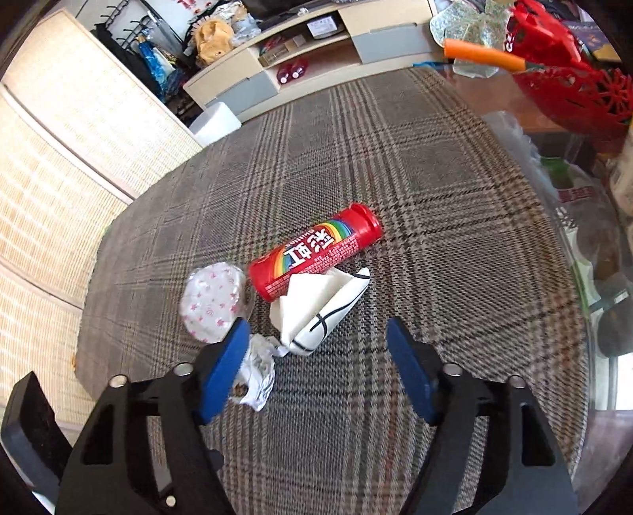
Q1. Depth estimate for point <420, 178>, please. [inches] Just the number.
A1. 7.2

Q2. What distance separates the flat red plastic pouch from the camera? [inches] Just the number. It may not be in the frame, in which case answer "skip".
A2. skip

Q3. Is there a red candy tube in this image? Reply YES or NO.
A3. YES.

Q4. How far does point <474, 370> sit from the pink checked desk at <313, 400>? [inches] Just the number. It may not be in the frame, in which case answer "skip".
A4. skip

